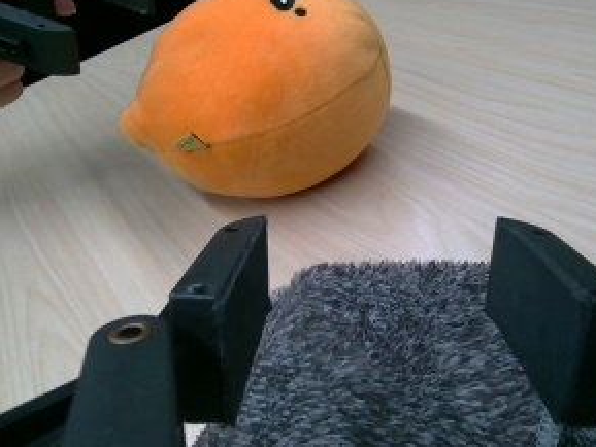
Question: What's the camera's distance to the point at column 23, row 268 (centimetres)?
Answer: Approximately 29.0 centimetres.

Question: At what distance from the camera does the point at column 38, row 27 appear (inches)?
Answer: Approximately 7.9 inches.

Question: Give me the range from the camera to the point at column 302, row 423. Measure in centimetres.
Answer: Approximately 13.0 centimetres.

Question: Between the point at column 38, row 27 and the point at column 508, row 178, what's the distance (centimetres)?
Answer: Approximately 23.8 centimetres.

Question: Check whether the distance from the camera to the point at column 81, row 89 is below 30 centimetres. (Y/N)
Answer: N.

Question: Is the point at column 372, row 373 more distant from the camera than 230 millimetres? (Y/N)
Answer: N.

